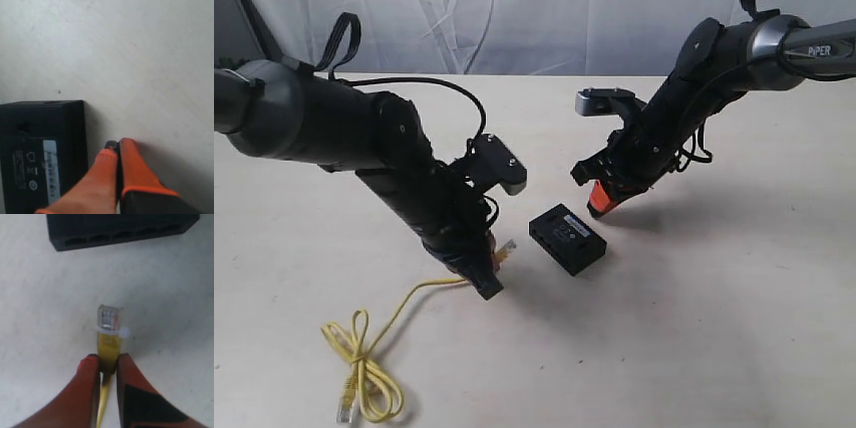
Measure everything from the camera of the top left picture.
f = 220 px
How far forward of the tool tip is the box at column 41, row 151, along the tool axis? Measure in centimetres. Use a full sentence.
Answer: Along the tool axis, the box at column 41, row 151 sits beyond the tool tip by 0.5 centimetres.
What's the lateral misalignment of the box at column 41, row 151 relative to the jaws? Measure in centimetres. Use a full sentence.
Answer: Compared with the fingertips, the box at column 41, row 151 sits off to the side by 4.4 centimetres to the left.
